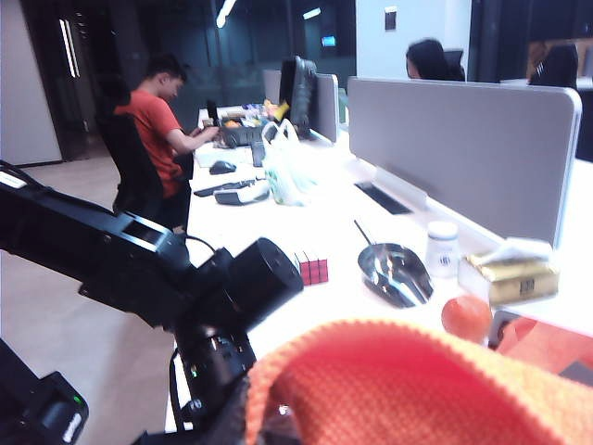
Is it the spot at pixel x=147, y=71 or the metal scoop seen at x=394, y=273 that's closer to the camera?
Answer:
the metal scoop seen at x=394, y=273
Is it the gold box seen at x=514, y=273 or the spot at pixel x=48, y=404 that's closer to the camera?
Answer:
the spot at pixel x=48, y=404
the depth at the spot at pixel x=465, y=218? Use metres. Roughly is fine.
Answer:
about 1.05 metres
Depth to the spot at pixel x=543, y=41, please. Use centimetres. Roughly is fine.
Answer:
about 448 centimetres
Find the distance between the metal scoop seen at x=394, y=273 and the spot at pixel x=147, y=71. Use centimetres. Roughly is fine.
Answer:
about 210 centimetres
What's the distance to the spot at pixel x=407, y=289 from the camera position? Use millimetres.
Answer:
about 757 millimetres
